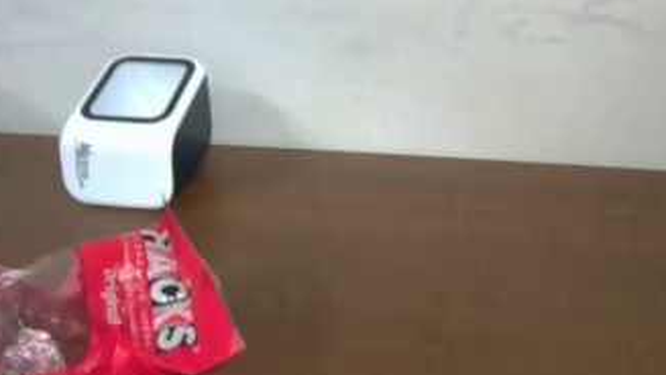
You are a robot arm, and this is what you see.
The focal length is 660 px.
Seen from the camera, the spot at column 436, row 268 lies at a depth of 46 cm.
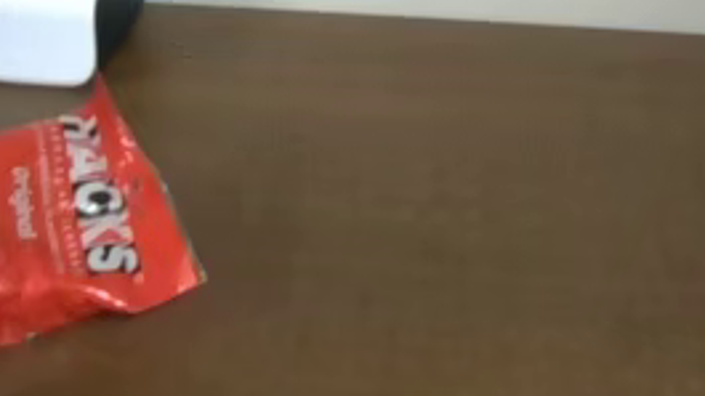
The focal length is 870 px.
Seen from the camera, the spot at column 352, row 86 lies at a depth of 53 cm.
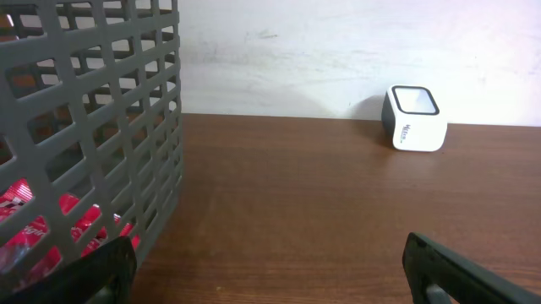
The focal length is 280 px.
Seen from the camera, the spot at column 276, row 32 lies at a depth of 55 cm.
